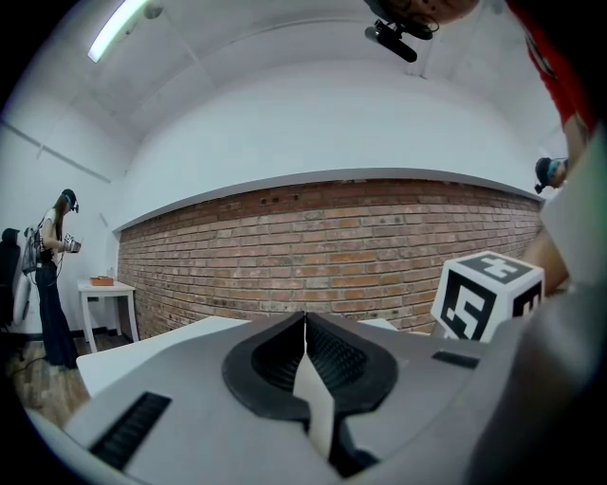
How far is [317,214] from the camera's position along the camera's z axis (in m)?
0.737

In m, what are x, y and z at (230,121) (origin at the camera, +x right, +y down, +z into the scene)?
(-0.539, -0.904, 0.810)

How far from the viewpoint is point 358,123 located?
648 mm

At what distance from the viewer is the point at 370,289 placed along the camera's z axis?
2.083ft

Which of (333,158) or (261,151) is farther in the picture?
(261,151)

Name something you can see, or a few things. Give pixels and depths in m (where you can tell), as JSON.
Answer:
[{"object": "person", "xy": [53, 283]}, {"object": "red brick wall", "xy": [360, 247], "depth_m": 0.675}, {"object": "small white side table", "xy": [103, 294]}]

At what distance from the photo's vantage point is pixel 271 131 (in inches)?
28.39

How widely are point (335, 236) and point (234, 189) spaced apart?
615 mm

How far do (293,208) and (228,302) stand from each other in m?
0.657

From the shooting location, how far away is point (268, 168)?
674 millimetres

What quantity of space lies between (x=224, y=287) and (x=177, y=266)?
1.540 feet

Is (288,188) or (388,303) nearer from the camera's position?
(388,303)

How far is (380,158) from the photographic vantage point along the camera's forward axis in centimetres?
59.6

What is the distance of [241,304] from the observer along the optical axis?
0.724 metres

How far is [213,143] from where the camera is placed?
790 mm

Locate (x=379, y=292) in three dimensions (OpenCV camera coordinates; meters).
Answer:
(0.371, 0.243, 0.625)

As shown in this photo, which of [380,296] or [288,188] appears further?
[288,188]

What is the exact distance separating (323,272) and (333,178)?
0.479 metres
